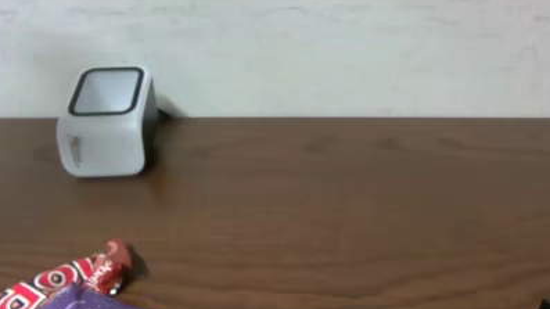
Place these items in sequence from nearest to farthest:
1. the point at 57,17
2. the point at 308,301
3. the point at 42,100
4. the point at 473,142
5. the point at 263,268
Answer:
the point at 308,301
the point at 263,268
the point at 473,142
the point at 57,17
the point at 42,100

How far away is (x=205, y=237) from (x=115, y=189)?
13.4 cm

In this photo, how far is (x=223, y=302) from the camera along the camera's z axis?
1.043ft

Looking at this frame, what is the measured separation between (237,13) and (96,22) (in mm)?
177

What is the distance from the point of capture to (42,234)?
40.1 centimetres

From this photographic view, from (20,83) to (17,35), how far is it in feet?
0.215

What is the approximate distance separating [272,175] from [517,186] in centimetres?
25.0

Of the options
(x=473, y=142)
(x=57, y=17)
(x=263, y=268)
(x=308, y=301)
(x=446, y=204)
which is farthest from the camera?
(x=57, y=17)

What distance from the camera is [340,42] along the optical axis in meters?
0.564

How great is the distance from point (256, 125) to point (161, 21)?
0.563ft

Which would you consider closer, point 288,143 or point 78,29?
point 288,143

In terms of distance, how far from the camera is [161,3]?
0.560m

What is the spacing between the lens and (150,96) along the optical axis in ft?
1.682

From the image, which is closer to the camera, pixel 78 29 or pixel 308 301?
pixel 308 301

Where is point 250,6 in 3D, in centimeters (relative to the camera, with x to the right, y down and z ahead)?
(-2.9, -17.6, 55.3)

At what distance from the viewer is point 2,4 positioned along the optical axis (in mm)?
576

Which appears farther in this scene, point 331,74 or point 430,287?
point 331,74

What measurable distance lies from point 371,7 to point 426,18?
6.7cm

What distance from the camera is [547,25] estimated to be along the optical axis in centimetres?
53.5

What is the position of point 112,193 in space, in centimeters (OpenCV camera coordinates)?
(-16.2, 4.0, 45.8)

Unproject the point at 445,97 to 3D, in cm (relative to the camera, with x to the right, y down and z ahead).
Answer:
(22.4, -7.4, 58.4)

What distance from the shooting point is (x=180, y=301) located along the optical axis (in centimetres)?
32.2

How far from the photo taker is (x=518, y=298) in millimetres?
306
